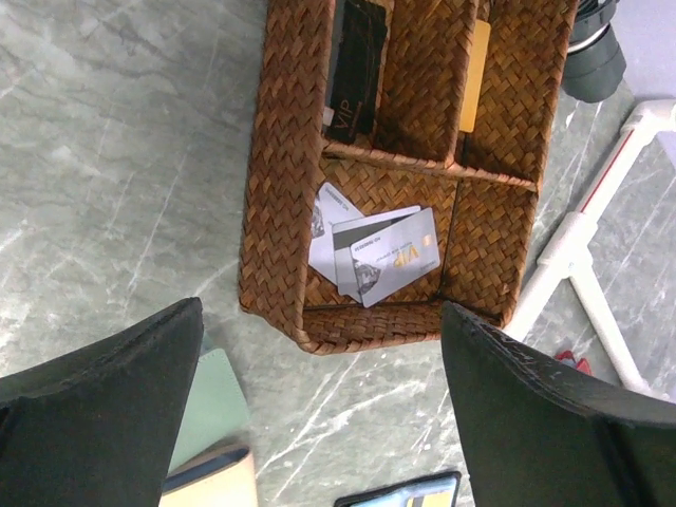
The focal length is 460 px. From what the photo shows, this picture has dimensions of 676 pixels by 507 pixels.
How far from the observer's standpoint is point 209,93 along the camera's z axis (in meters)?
0.264

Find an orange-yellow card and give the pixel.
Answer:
(475, 63)

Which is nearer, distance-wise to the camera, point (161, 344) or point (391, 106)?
point (161, 344)

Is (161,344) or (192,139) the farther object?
(192,139)

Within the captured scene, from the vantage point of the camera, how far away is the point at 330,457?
37.6 centimetres

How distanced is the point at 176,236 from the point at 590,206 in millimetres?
417

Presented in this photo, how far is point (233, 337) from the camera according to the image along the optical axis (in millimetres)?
305

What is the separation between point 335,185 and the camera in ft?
1.052

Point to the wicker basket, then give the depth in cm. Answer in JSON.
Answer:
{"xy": [288, 211], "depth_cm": 24.0}

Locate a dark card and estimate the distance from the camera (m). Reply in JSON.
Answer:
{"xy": [358, 68], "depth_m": 0.311}

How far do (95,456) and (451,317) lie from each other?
9.5 centimetres

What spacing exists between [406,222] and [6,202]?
0.258 metres

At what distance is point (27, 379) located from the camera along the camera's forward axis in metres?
0.083

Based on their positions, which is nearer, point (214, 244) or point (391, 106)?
point (214, 244)

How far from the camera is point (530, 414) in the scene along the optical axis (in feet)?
0.257

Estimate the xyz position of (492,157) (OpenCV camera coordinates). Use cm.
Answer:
(12.3, -7.6, 36.1)

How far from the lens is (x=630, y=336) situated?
65.2cm

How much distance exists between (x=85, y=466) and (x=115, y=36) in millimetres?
224

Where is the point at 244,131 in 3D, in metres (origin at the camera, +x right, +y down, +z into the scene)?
(-0.057, -0.075, 0.280)

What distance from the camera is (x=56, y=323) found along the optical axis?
0.245 m
